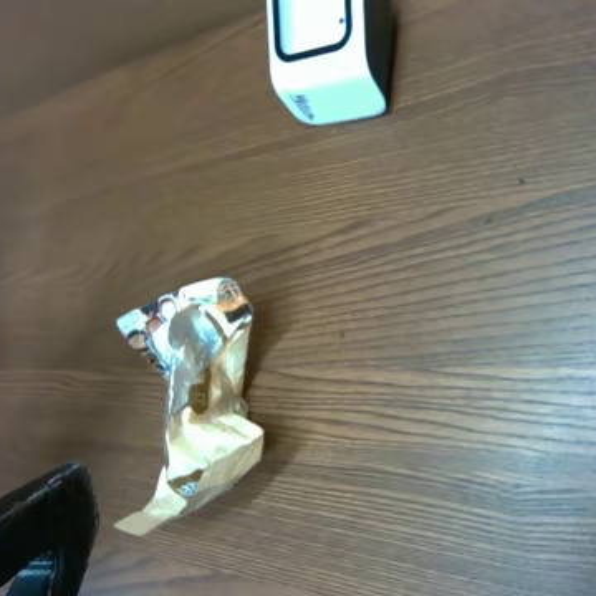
In which lateral direction, left or right, does the packet @ [201, 406] sit relative to the gripper?
From what I can see, left.
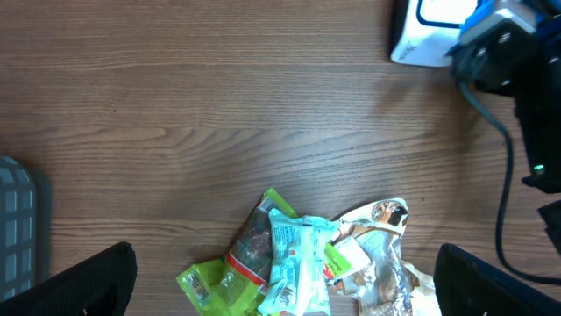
In which lateral direction, left or right, does the thin black lead @ [509, 184] sit relative to the gripper?
From what I can see, right.
